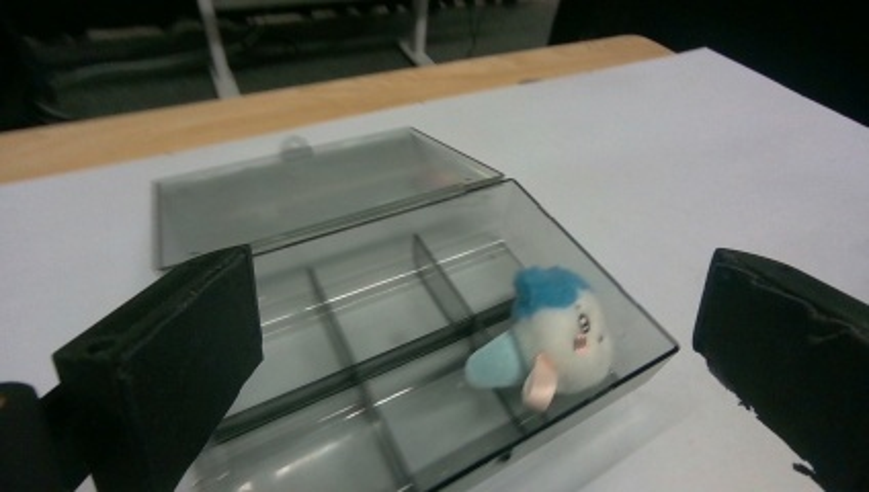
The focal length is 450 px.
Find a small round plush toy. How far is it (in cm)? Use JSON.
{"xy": [550, 353], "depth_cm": 17.7}
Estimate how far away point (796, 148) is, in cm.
40.6
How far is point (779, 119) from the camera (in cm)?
44.1
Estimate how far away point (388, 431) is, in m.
0.18
